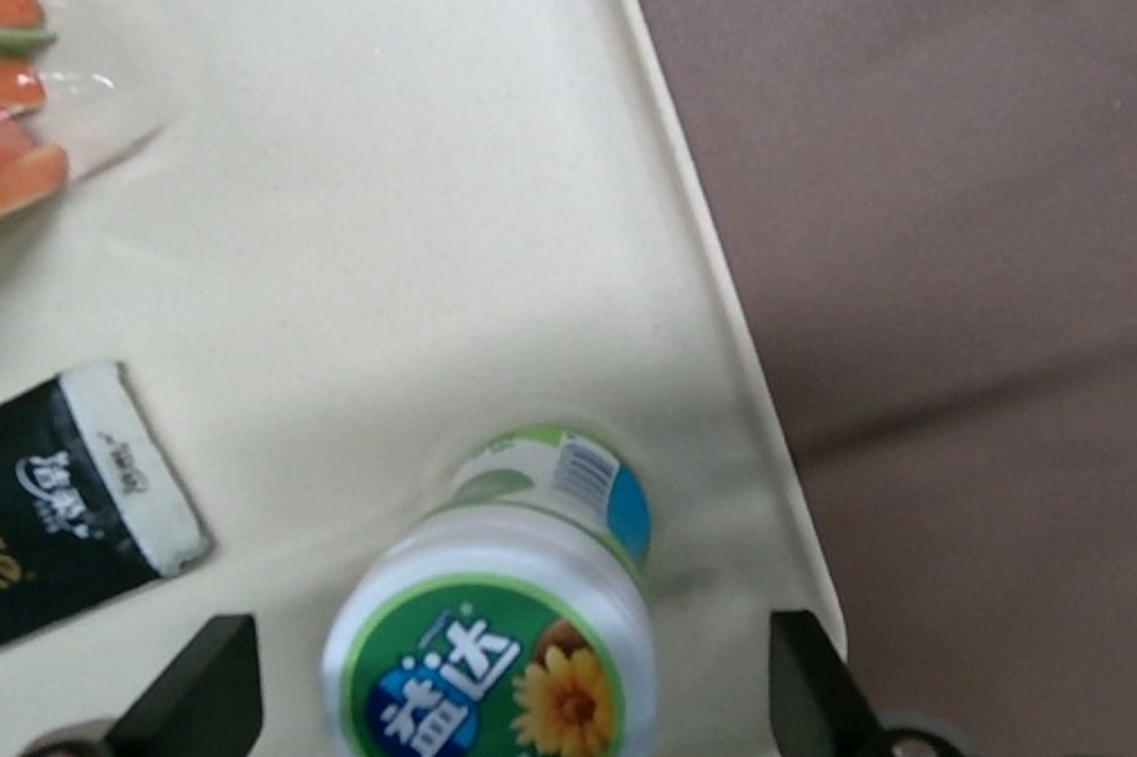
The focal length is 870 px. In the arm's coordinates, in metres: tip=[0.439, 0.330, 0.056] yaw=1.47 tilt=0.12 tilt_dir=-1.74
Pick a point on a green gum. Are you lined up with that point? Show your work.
Green gum: pixel (502, 685)
Where the gripper would land: (522, 621)
Gap right in the picture ≈ 0.000 m
Gap up in the picture ≈ -0.002 m
Picture right, in the arm's axes = (cos(yaw), sin(yaw)) = (cos(1.47), sin(1.47)) = (0.101, 0.995)
Picture up, in the arm's axes = (-sin(yaw), cos(yaw)) = (-0.995, 0.101)
Move = gap right * picture right + gap up * picture up = 0.000 * (0.101, 0.995) + (-0.002) * (-0.995, 0.101) = (0.002, 0.000) m
Target = tip + move = (0.439, 0.330) + (0.002, 0.000) = (0.441, 0.330) m
Length of the move = sqrt(0.002^2 + 0.000^2) = 0.002 m
Lined up (within 0.02 m)? 0.002 < 0.02, so yes
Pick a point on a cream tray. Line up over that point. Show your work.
Cream tray: pixel (412, 118)
Where the gripper would land: (522, 621)
Gap right in the picture ≈ -0.036 m
Gap up in the picture ≈ 0.095 m
Picture right, in the arm's axes = (cos(yaw), sin(yaw)) = (cos(1.47), sin(1.47)) = (0.101, 0.995)
Picture up, in the arm's axes = (-sin(yaw), cos(yaw)) = (-0.995, 0.101)
Move = gap right * picture right + gap up * picture up = -0.036 * (0.101, 0.995) + 0.095 * (-0.995, 0.101) = (-0.098, -0.026) m
Target = tip + move = (0.439, 0.330) + (-0.098, -0.026) = (0.341, 0.304) m
Length of the move = sqrt((-0.098)^2 + (-0.026)^2) = 0.101 m
Lined up before moving (within 0.02 m)? 0.101 >= 0.02, so no
